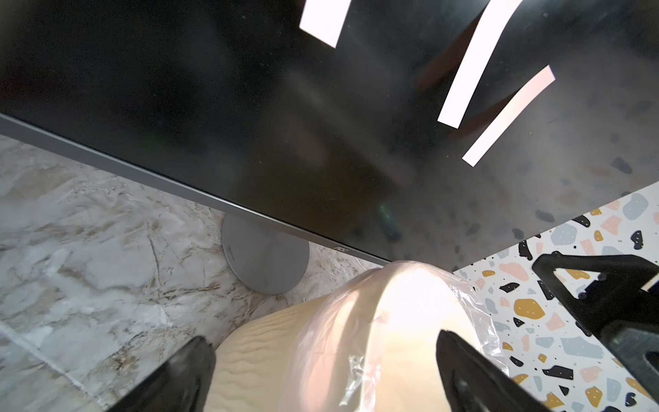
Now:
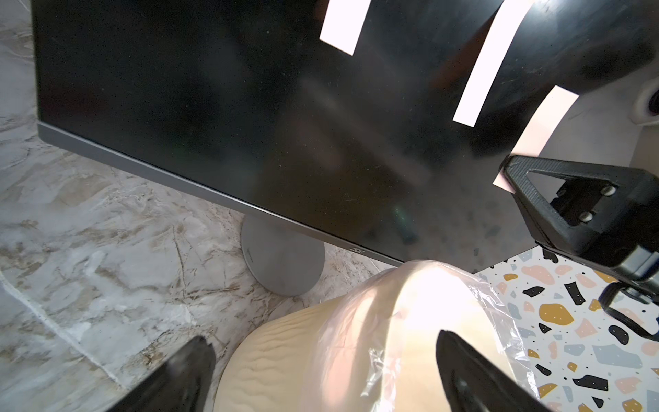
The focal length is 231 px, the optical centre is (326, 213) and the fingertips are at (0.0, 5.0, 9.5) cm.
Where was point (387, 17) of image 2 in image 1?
[372, 9]
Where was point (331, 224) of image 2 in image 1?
[315, 222]
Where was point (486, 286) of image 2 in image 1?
[466, 286]
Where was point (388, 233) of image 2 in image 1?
[372, 232]
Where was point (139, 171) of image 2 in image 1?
[107, 166]
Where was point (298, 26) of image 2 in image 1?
[277, 13]
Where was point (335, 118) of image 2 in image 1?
[320, 114]
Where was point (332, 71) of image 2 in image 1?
[314, 64]
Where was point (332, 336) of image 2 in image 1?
[312, 341]
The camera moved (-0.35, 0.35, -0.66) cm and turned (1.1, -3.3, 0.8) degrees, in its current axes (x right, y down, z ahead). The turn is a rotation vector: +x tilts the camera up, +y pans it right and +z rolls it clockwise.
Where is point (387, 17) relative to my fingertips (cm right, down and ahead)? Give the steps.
Match in image 1: (372, 9)
Lens distortion: small
Corrected for the turn = (372, 9) rotated by (-1.1, 3.3, -0.8) degrees = (382, 14)
Shift in x = 382 - 387 = -5 px, too small to triangulate
Depth by eye ≈ 13.0 cm
Right of the camera ≈ 3.5 cm
Down from the camera ≈ -10.4 cm
Offset = (right, down, depth) - fingertips = (3.5, -10.4, 13.0) - (0.0, 5.0, 9.5) = (3.5, -15.4, 3.5) cm
Would the fingertips close on that exact spot? no
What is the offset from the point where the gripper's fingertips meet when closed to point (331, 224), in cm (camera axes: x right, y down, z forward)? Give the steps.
Match in image 1: (315, 222)
Lens distortion: small
Corrected for the turn = (315, 222) rotated by (-1.1, 3.3, -0.8) degrees = (328, 226)
Shift in x = 328 - 331 = -3 px, too small to triangulate
Depth by eye ≈ 26.9 cm
Right of the camera ≈ 0.6 cm
Down from the camera ≈ 1.1 cm
Offset = (right, down, depth) - fingertips = (0.6, 1.1, 26.9) - (0.0, 5.0, 9.5) = (0.6, -3.9, 17.4) cm
Would the fingertips close on that exact spot? no
